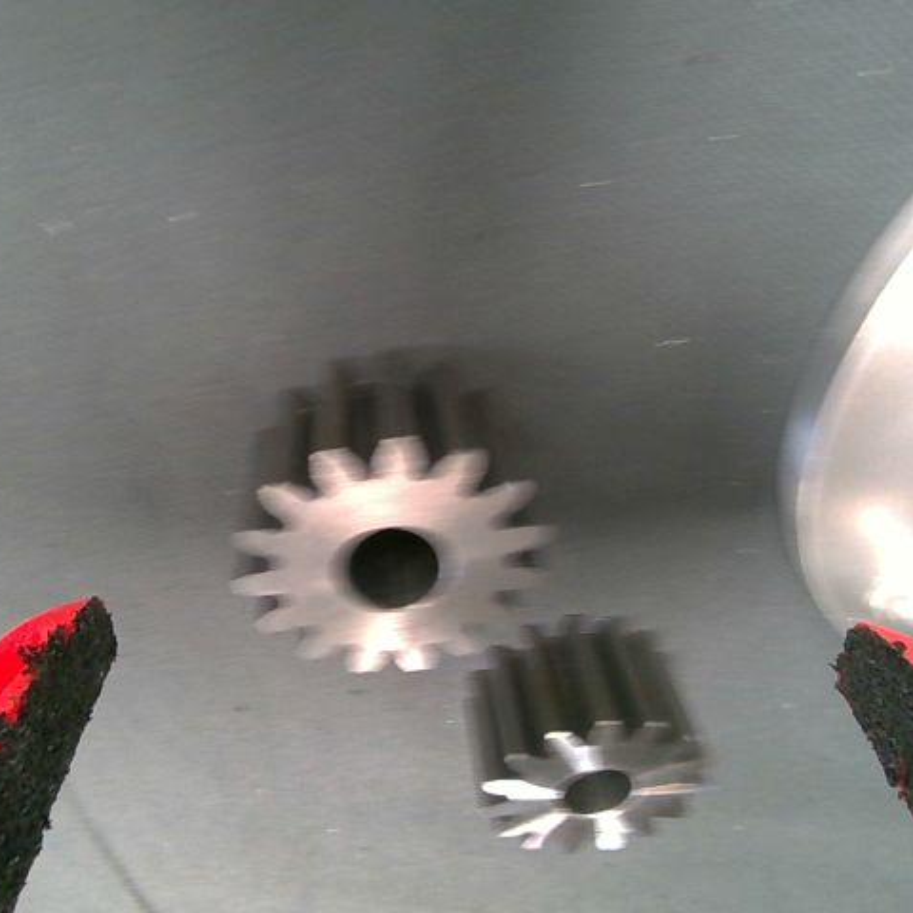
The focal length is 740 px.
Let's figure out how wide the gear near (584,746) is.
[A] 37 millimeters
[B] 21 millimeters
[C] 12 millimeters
[A] 37 millimeters
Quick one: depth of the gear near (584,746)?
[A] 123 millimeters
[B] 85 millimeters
[A] 123 millimeters
